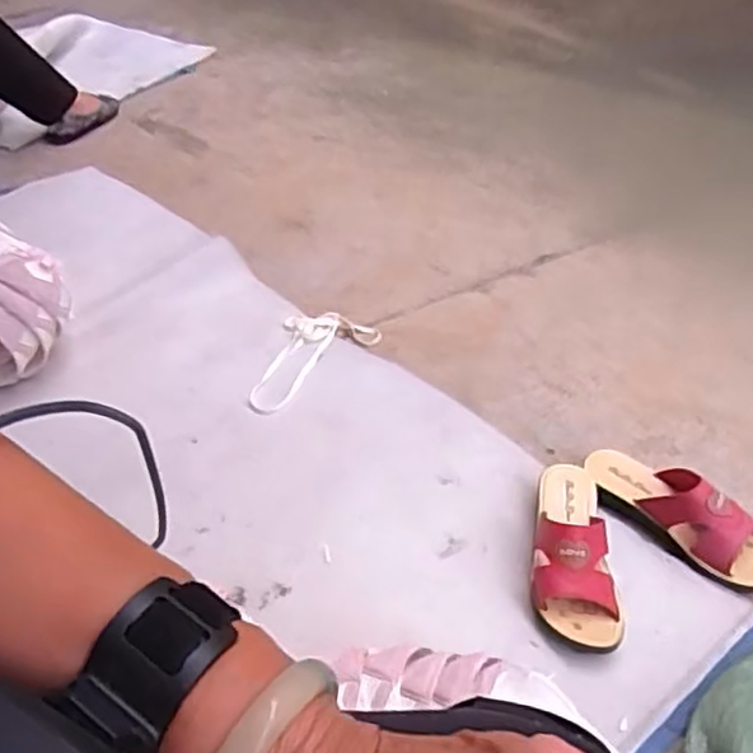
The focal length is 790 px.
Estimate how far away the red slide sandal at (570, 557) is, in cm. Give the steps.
Edge pixels: (551, 465), (586, 649)
Physical size ≈ 20.5 cm
Size in pixels = √((586 - 551)² + (649 - 465)²) = 187 px
Depth = focal length × physical size / size in pixels = 790 × 20.5 / 187 = 86.6 cm
